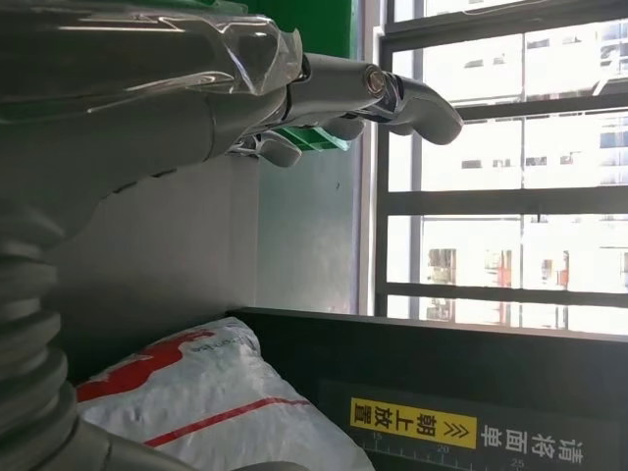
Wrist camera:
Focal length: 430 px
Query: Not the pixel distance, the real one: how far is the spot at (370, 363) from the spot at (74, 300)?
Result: 7.4 inches
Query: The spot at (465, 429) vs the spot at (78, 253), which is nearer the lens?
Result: The spot at (78, 253)
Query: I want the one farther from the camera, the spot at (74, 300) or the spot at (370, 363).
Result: The spot at (370, 363)
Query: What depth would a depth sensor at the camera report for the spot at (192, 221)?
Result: 12.3 inches
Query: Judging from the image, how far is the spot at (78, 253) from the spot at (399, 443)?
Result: 9.2 inches
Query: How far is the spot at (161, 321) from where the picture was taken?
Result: 11.3 inches
